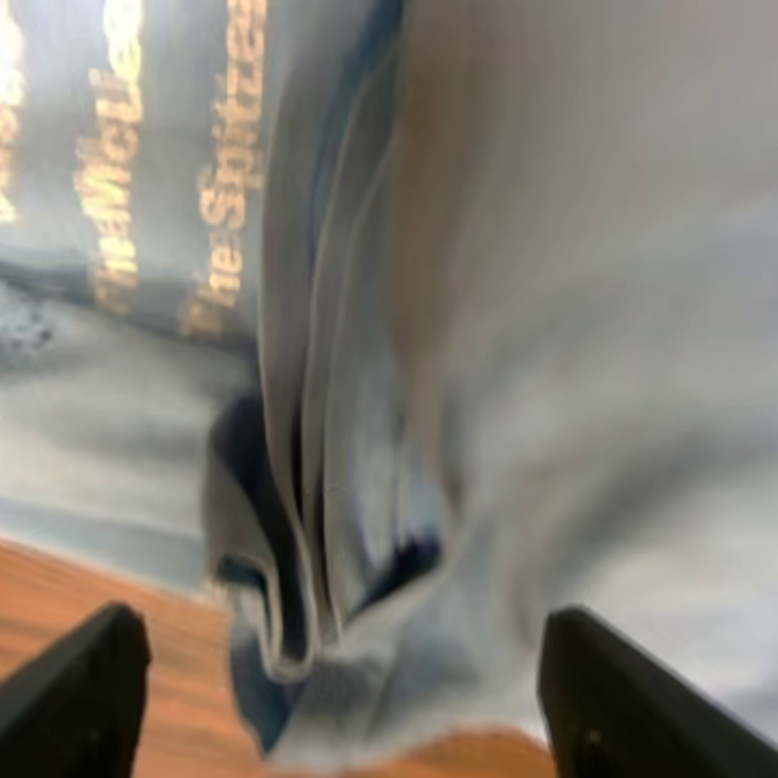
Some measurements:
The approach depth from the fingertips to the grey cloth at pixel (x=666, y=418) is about 5 centimetres.
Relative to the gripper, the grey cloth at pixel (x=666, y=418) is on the right.
